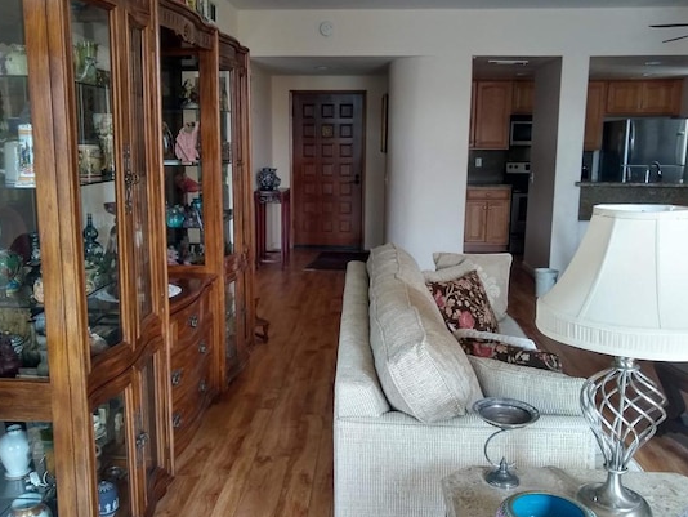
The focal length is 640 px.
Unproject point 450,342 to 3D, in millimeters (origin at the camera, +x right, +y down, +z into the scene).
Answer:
(328, 258, 1970)

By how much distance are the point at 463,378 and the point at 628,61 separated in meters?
5.73

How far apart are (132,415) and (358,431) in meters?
0.80

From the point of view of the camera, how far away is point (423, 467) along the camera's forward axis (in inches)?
72.8

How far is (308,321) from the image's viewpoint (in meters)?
5.07

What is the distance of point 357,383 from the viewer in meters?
1.87

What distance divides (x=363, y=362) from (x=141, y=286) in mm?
819

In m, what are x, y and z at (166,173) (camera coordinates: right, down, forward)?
(-0.90, -0.43, 3.22)

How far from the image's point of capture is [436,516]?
74.0 inches

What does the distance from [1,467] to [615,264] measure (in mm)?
1784

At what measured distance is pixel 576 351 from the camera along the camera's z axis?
444cm

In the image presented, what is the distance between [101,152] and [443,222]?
4507 millimetres

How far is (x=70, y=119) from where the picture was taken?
1.64m

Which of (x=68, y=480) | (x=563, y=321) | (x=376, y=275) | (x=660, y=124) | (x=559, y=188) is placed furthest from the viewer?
(x=660, y=124)

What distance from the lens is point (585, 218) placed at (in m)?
6.08

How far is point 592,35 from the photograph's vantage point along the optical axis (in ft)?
18.7

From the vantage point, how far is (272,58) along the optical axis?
616 centimetres

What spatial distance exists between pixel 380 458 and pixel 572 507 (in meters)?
0.71

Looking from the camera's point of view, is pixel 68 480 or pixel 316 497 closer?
pixel 68 480

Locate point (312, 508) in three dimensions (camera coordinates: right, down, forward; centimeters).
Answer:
(-12, 98, 249)

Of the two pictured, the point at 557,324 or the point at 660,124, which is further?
the point at 660,124

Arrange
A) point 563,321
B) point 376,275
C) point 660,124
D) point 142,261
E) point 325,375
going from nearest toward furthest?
1. point 563,321
2. point 142,261
3. point 376,275
4. point 325,375
5. point 660,124

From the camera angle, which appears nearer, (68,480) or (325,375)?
(68,480)
